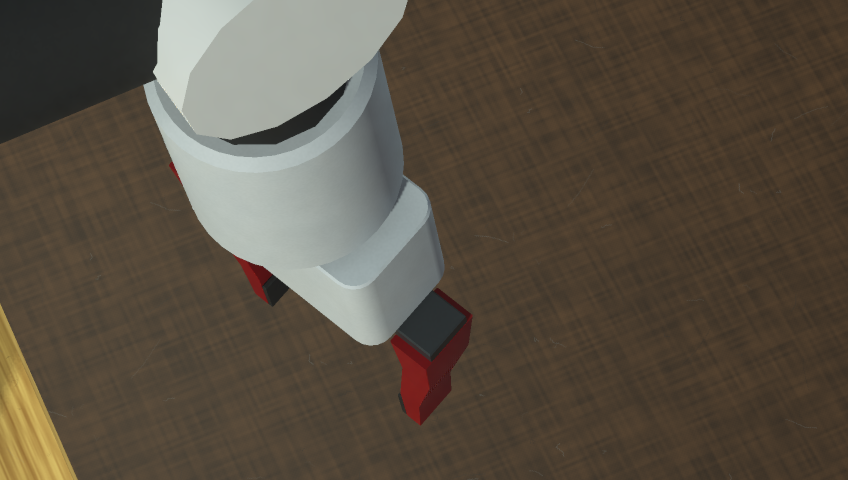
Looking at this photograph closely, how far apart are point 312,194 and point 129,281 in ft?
4.976

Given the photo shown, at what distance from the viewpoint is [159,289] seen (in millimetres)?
2348

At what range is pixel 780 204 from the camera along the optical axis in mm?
2389

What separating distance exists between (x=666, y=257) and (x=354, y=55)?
1.606 meters

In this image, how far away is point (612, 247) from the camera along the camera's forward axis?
2.370 meters

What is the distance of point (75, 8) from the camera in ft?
2.386

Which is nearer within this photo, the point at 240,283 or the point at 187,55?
the point at 187,55

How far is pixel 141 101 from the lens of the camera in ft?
7.944

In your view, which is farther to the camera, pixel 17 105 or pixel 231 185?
pixel 231 185

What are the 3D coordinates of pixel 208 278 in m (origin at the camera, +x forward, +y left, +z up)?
(2.353, 0.155, -0.028)

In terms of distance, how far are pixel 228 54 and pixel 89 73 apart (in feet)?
0.103

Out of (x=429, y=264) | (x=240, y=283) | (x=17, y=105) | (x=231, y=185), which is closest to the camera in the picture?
(x=17, y=105)

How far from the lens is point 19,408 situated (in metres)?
1.435

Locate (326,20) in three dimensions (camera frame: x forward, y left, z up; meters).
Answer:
(0.752, 0.022, 0.050)

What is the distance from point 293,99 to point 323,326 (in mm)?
1566

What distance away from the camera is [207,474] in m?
2.280

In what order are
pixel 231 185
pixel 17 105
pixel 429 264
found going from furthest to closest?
1. pixel 429 264
2. pixel 231 185
3. pixel 17 105

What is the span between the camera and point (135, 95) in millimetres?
2424

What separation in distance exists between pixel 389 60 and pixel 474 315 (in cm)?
22.2

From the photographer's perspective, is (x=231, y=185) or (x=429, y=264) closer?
(x=231, y=185)

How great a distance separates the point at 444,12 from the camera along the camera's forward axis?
8.079 ft

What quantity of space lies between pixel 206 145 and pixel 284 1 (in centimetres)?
9.9

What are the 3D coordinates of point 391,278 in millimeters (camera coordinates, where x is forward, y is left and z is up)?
(906, 9, -11)
